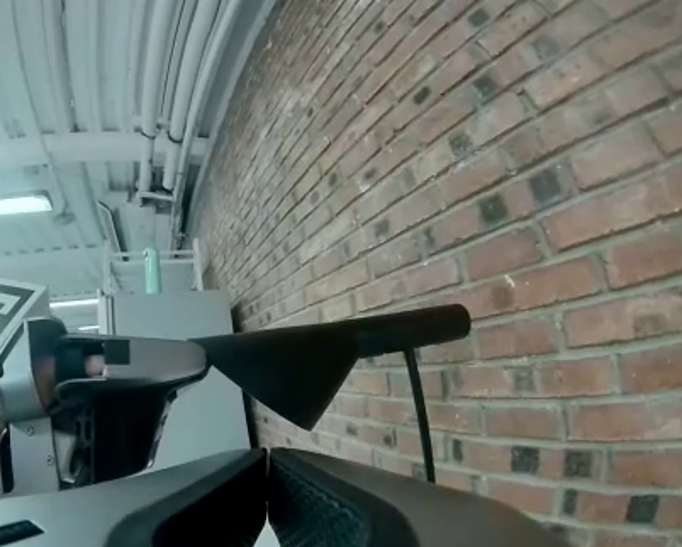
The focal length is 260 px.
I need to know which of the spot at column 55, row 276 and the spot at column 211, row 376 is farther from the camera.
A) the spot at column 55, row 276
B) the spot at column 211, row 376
A
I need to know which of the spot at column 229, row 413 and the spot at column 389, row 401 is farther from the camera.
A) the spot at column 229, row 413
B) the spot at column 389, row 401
A
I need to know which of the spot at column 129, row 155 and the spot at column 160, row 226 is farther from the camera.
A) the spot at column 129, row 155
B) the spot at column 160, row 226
B
